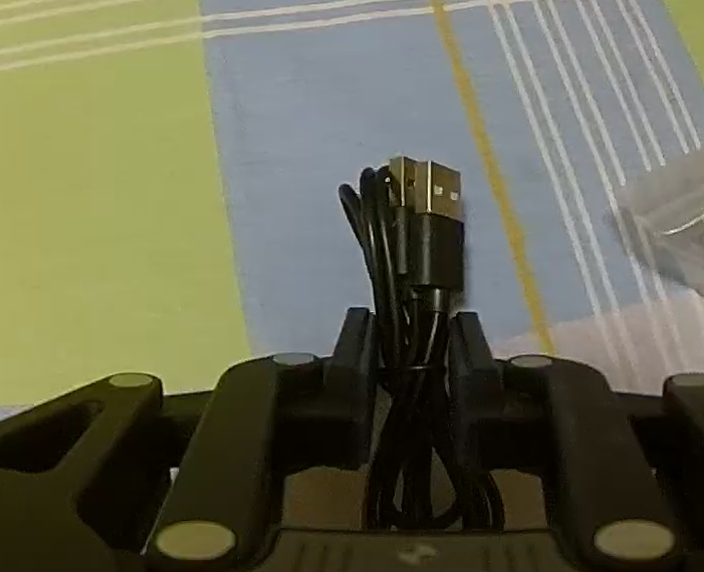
camera depth of the point at 585,185:
0.197 m
range to the point at 567,162:
0.198 m
depth order the point at 431,450 vs the point at 360,100 - farther:
the point at 360,100
camera range to the point at 574,216:
0.194 m
camera-to-point at 370,147 distance:
0.198 m
measured distance the point at 585,185 to the point at 690,438:
0.124 m
